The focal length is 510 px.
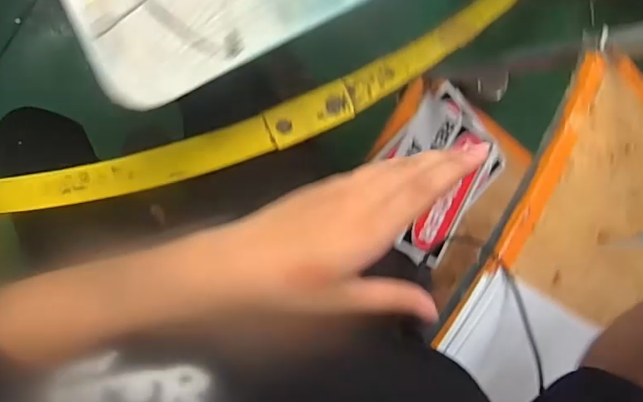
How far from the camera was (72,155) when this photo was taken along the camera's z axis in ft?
2.696

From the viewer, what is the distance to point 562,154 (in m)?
0.630

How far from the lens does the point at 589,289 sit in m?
0.694

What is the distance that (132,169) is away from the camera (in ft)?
1.765

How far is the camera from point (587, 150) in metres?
0.641

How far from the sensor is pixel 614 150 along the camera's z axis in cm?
65.8

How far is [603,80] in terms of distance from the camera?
0.629 m

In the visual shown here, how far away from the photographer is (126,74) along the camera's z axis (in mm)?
385

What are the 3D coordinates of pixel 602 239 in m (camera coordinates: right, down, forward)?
(0.417, 0.076, 0.679)

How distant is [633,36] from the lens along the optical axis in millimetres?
571
